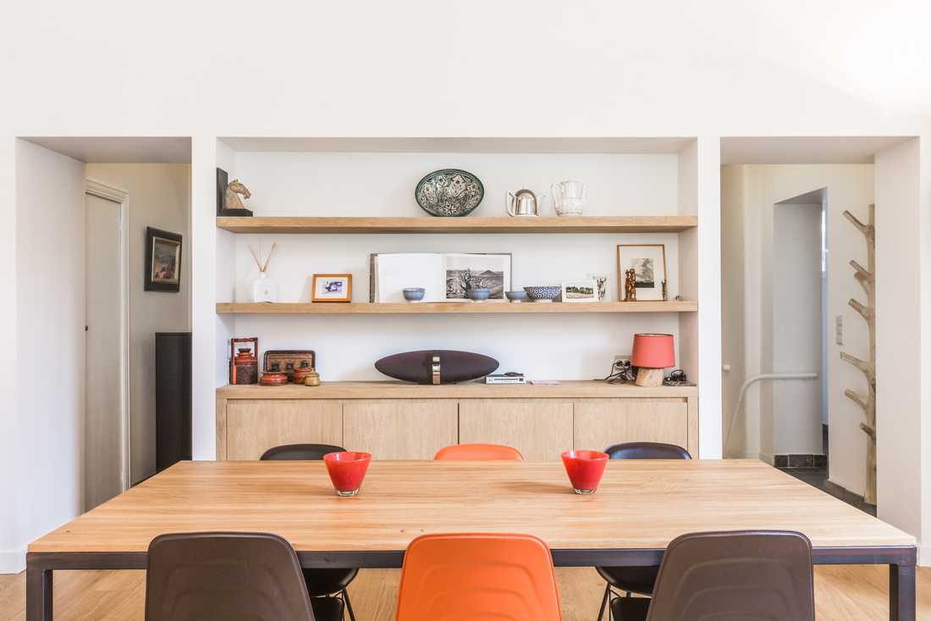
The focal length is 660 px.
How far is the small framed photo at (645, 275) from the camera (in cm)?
398.8
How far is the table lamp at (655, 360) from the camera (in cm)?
365.6
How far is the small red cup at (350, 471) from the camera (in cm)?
199.9
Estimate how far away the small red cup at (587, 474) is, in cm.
201.4
